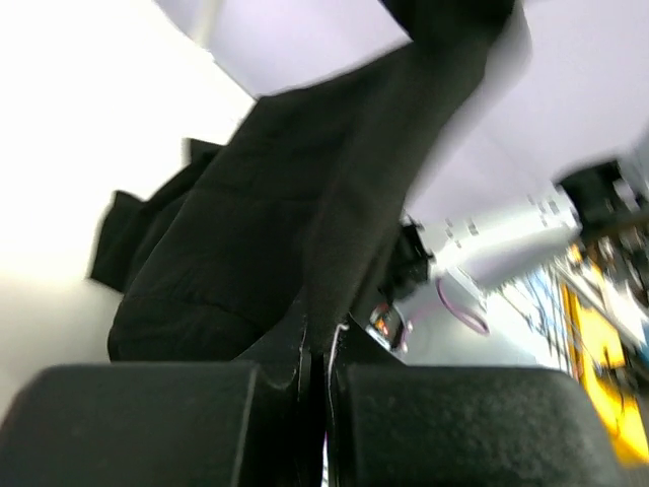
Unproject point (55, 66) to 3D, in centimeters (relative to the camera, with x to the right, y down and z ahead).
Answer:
(-36.7, -24.5, 53.0)

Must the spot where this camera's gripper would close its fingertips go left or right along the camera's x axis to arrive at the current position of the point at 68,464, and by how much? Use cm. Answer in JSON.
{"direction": "left", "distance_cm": 1.8}

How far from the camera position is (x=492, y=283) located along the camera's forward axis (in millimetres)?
849

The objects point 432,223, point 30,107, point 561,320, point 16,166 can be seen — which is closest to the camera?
point 16,166

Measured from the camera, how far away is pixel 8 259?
369 millimetres

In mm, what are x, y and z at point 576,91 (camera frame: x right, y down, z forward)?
(399, -248, 623)

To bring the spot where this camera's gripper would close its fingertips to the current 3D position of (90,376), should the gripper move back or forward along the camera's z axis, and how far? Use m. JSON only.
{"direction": "back", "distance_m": 0.115}

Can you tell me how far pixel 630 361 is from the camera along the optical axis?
1164 millimetres

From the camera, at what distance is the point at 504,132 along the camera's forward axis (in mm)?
697

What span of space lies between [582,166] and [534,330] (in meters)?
0.511

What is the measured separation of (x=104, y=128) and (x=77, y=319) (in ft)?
0.902

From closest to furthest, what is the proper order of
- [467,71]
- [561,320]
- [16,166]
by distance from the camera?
[467,71], [16,166], [561,320]

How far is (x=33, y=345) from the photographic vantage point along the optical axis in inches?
13.54

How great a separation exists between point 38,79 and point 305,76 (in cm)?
45.2

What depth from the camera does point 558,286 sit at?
3.764 feet

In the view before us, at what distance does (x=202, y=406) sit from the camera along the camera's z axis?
39 millimetres

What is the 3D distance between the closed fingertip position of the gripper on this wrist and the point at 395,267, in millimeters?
374

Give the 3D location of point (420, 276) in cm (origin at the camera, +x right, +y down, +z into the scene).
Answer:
(12.1, 3.7, 50.6)

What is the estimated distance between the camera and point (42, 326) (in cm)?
35.6

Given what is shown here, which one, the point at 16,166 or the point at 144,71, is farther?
the point at 144,71

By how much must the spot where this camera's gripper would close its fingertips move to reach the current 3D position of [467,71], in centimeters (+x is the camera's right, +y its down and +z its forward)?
(6.5, -9.7, 2.5)

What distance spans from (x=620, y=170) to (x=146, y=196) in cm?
59.9

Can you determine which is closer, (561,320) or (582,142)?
(582,142)

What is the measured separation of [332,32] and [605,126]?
492mm

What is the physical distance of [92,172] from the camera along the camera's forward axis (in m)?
0.472

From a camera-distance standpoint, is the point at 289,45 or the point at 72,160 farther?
the point at 289,45

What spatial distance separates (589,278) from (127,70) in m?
1.391
